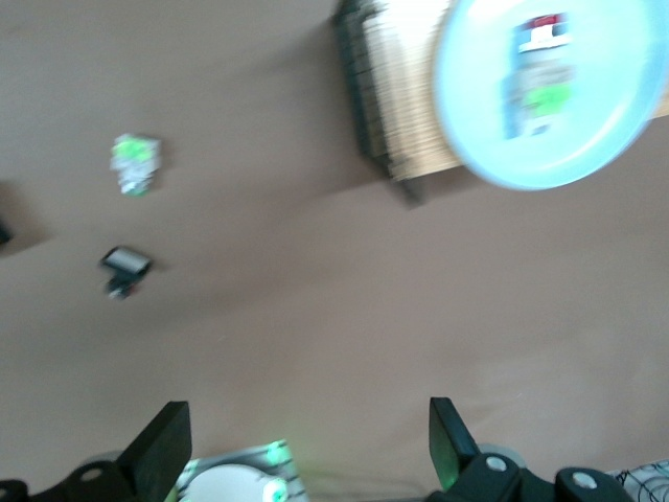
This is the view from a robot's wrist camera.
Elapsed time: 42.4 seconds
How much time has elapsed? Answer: The elapsed time is 42.4 seconds.
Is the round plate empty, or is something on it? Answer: Something is on it
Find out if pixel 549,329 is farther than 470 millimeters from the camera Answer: Yes.
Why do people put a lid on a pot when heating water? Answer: A lid keeps heat in, so the water boils sooner.
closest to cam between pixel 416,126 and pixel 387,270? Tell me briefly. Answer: Looks like pixel 416,126.
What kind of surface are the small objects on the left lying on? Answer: They are lying on a plain, smooth, brownish-grey surface.
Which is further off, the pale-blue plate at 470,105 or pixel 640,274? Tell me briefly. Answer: I think pixel 640,274.
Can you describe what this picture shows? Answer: A slightly blurry view past dark gripper parts shows a light-blue plate holding a small packet-like item above a wood-topped wire basket, with a few small objects scattered on a brownish-grey surface.
